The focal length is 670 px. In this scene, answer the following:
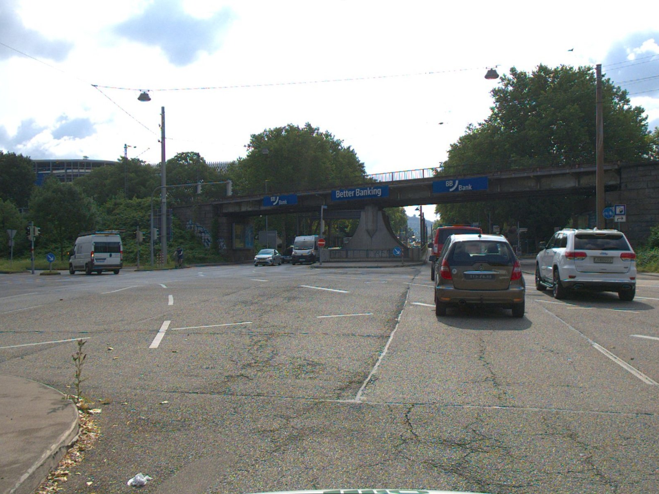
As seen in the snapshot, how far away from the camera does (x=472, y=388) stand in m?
7.52

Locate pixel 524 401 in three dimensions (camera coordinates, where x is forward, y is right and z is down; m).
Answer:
(6.91, 2.03, 1.53)

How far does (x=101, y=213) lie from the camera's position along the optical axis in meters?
71.7

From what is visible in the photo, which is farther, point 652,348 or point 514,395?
point 652,348

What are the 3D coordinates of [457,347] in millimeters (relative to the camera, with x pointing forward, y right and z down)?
(10251, 1980, 1477)

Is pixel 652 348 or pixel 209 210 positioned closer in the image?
pixel 652 348

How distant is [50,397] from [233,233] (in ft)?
227

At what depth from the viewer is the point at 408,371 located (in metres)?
8.40

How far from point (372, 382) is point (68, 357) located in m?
4.61

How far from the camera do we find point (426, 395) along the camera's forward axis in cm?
724

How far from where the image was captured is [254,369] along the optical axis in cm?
871

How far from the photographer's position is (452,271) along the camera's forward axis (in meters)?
13.4

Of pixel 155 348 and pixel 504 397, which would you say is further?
pixel 155 348

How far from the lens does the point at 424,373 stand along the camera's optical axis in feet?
27.3

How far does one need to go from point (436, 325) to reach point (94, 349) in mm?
6183

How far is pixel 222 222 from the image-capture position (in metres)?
74.3

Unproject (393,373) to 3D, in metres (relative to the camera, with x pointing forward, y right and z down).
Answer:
(8.33, 0.80, 1.51)

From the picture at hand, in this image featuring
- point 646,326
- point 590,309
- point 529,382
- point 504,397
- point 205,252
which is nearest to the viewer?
point 504,397

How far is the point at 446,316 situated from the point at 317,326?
3053 mm

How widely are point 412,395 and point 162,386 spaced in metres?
2.87

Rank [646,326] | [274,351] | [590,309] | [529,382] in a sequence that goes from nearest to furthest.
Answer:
[529,382] → [274,351] → [646,326] → [590,309]

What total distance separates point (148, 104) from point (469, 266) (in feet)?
71.0

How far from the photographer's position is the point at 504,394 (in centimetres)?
724
